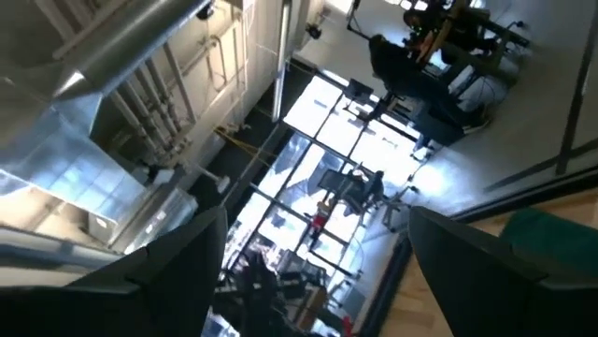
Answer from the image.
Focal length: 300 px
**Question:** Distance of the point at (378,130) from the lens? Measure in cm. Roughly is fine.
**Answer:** I'd say 431 cm.

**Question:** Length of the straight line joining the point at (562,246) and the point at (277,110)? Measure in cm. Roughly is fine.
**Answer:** Roughly 442 cm.

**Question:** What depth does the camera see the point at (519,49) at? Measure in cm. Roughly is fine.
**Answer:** 313 cm or so.

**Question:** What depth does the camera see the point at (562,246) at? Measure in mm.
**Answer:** 351 mm, roughly.

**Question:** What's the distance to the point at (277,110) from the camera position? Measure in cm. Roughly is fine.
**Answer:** Roughly 462 cm.

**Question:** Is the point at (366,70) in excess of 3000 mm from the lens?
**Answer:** Yes.

